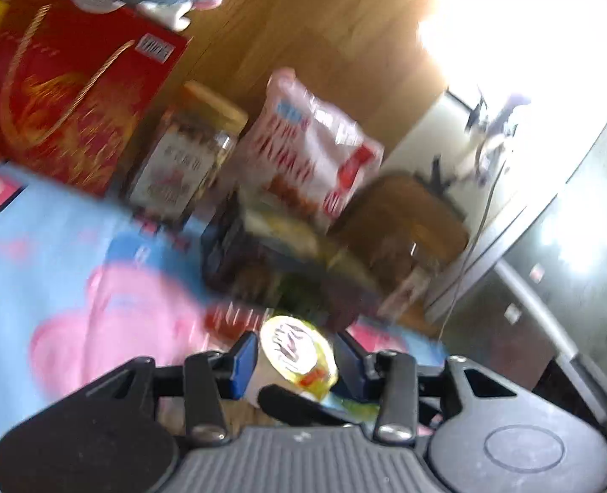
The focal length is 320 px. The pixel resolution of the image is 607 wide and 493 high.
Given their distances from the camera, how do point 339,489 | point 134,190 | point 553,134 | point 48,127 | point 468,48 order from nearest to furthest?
point 339,489 < point 48,127 < point 134,190 < point 468,48 < point 553,134

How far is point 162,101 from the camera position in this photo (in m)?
0.368

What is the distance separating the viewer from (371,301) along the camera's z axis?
0.391m

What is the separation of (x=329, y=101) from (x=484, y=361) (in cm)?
68.4

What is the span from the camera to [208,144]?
32.1 centimetres

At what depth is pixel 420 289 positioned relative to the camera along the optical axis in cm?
51.8

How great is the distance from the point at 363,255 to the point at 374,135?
0.796 feet

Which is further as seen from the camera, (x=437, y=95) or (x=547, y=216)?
(x=547, y=216)

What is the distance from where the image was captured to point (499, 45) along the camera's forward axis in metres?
0.444

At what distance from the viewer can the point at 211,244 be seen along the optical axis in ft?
1.127

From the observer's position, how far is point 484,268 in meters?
0.738

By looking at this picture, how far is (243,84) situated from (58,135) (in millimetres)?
258

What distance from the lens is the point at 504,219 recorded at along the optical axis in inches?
28.68

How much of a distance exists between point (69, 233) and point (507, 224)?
0.904m

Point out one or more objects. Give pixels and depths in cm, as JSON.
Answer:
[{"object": "blue-pink cartoon mat", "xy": [60, 271], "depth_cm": 19.4}, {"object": "gold lid", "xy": [213, 108], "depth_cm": 30.3}, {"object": "red gift box", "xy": [69, 101], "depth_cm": 21.9}, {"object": "small jelly cup", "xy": [296, 355], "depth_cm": 14.6}, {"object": "pink-white snack bag", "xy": [310, 160], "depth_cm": 43.0}]

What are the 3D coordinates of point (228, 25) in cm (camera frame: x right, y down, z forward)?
(-9.9, -30.0, 34.1)

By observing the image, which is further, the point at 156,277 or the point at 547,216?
the point at 547,216

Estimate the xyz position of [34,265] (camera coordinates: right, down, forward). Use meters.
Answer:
(-0.205, 0.010, 0.176)
